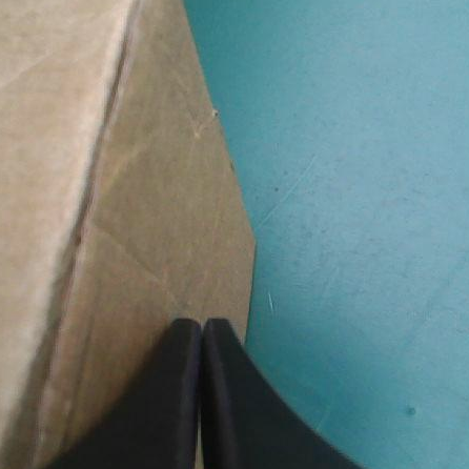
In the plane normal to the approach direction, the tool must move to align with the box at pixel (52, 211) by 2.3 cm to the left and 4.6 cm up.
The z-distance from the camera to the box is 8.1 cm.
